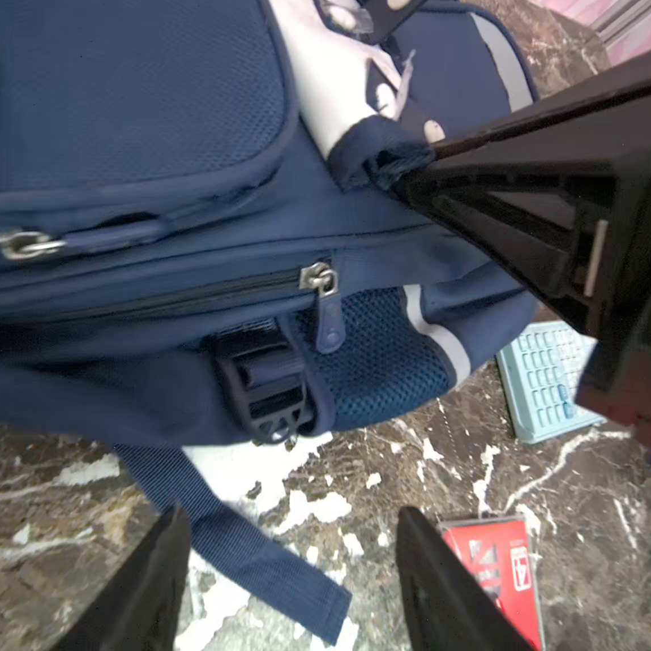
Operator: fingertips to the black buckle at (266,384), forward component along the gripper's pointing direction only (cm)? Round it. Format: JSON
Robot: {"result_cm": 5}
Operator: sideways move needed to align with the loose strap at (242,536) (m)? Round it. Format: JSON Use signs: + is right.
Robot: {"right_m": -0.02}
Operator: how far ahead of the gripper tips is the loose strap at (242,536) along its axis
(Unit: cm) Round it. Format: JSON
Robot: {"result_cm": 6}
